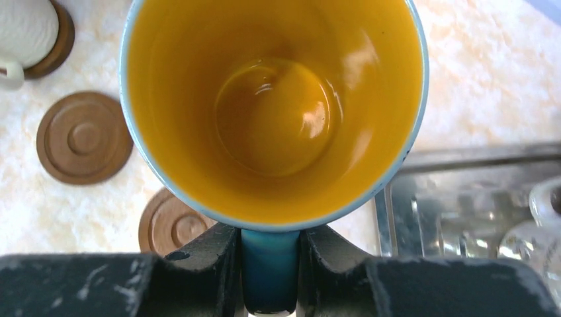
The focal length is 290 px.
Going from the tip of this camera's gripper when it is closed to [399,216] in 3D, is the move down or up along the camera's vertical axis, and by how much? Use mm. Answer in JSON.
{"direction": "down", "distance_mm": 39}

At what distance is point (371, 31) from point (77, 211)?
1.181ft

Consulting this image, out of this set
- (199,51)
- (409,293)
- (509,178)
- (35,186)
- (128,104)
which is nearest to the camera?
(409,293)

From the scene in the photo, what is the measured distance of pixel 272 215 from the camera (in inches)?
3.36

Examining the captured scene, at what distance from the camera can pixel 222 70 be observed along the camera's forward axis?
134 mm

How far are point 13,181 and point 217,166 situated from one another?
356mm

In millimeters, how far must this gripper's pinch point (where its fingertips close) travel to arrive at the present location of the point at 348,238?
183

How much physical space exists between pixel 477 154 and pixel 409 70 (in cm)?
27.9

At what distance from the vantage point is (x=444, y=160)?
303 mm

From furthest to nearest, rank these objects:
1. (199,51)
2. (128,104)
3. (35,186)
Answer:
(35,186) > (199,51) > (128,104)

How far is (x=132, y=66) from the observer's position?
0.08 m

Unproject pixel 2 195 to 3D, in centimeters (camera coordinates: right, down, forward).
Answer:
(-32.3, 4.0, 32.9)

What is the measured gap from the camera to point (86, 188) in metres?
0.32

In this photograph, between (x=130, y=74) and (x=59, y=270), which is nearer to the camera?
(x=59, y=270)

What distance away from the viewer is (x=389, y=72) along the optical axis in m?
0.10

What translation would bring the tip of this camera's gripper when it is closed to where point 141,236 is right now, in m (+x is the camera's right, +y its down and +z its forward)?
(-0.146, 0.061, 0.158)

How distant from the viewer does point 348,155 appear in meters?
0.12

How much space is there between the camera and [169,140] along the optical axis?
0.298 feet

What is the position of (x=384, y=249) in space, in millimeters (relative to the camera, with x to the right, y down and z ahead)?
(107, 93, 296)

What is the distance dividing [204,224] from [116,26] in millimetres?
265

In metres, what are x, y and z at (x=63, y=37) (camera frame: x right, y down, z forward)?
(-0.258, -0.146, 0.336)

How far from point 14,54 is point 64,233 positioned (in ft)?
0.67

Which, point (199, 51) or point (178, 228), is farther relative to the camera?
point (178, 228)

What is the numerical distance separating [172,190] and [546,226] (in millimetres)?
333

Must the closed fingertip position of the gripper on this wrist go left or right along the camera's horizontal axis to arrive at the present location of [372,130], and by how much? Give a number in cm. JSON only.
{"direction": "right", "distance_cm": 3.8}

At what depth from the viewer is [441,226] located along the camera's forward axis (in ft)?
0.98

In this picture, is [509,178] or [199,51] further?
[509,178]
